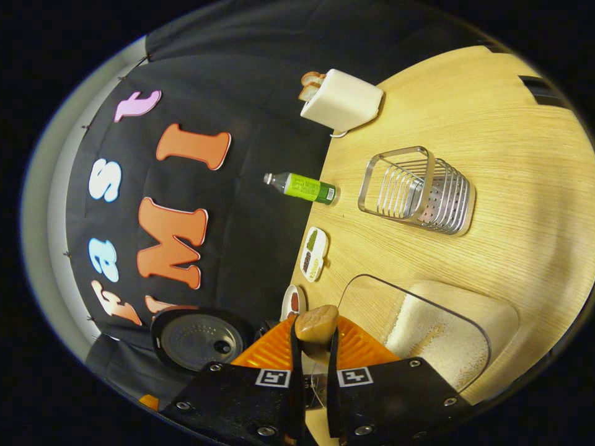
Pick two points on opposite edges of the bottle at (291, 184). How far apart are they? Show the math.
Physical span ≈ 19.3 cm
Endpoints: (263, 177), (334, 196)
Span in the image = √((334 - 263)² + (196 - 177)²) = 73 px
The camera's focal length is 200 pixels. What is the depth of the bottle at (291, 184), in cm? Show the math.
Distance = focal length × physical span / span in the image = 200 × 19.3 / 73 = 52.9 cm
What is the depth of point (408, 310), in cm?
22.0
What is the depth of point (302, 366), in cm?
7.4
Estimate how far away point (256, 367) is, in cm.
7.1
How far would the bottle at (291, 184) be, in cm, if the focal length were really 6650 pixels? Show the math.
Distance = focal length × physical span / span in the image = 6650 × 19.3 / 73 = 1758.2 cm
